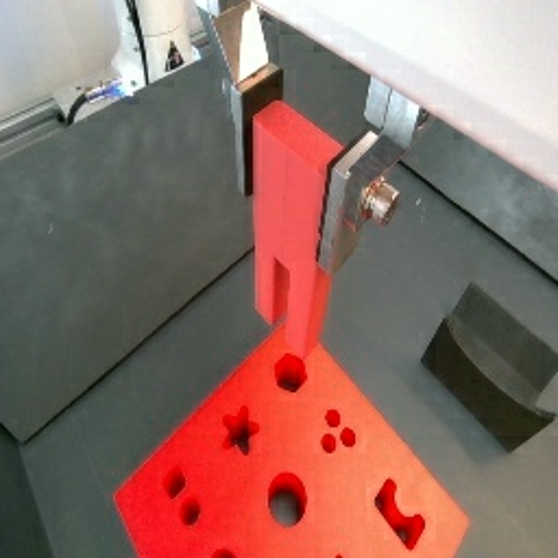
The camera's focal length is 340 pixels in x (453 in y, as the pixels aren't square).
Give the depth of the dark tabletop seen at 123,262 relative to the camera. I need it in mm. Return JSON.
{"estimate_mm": 412}
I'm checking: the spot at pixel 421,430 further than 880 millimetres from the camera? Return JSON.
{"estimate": false}
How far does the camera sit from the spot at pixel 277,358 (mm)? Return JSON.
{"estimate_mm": 374}
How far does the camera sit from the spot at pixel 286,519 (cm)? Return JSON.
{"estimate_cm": 33.7}
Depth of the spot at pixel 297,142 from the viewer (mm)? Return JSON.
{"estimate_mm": 128}
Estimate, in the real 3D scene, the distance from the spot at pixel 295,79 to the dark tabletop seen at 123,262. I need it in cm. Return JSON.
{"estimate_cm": 31.7}
